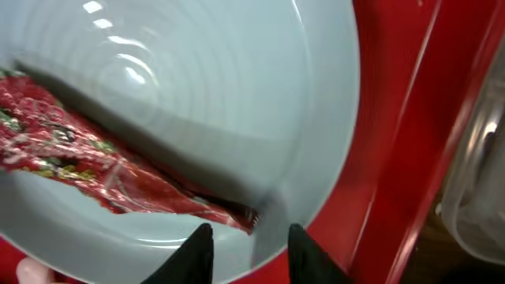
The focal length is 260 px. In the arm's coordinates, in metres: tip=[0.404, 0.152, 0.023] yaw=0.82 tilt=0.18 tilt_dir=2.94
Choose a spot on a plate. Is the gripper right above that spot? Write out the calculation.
Plate: at (222, 74)
Spot straight below the gripper: (254, 206)
Gap right in the image: about -0.013 m
Gap up in the image: about 0.058 m
Image right, in the arm's axes = (cos(yaw), sin(yaw)) = (cos(0.82), sin(0.82)) = (0.682, 0.731)
Image up, in the arm's axes = (-sin(yaw), cos(yaw)) = (-0.731, 0.682)
Move = gap right * image right + gap up * image up = -0.013 * (0.682, 0.731) + 0.058 * (-0.731, 0.682) = (-0.051, 0.030) m
New position = tip + move = (0.404, 0.152) + (-0.051, 0.030) = (0.353, 0.182) m
Length of the move = sqrt((-0.051)^2 + 0.030^2) = 0.059 m
Lined up (within 0.02 m)? 0.059 >= 0.02, so no
